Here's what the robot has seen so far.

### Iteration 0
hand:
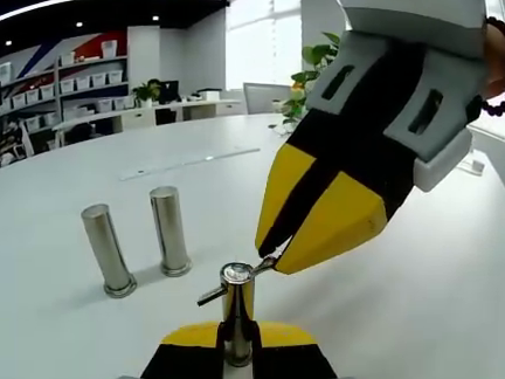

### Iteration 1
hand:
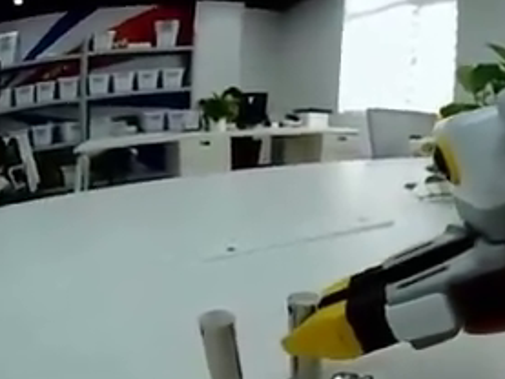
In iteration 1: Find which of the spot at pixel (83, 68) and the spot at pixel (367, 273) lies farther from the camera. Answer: I think the spot at pixel (83, 68).
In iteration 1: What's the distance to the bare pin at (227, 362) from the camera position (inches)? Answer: Depth: 7.8 inches.
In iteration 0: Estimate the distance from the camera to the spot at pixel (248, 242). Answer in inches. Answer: 8.7 inches from the camera.
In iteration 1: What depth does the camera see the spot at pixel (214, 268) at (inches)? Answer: The depth is 17.0 inches.
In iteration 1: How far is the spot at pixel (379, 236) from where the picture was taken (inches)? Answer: Close to 20.2 inches.
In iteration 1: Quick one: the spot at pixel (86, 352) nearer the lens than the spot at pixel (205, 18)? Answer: yes
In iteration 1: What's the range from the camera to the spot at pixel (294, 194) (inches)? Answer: Approximately 31.4 inches.
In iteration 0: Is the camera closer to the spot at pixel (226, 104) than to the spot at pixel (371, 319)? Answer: no
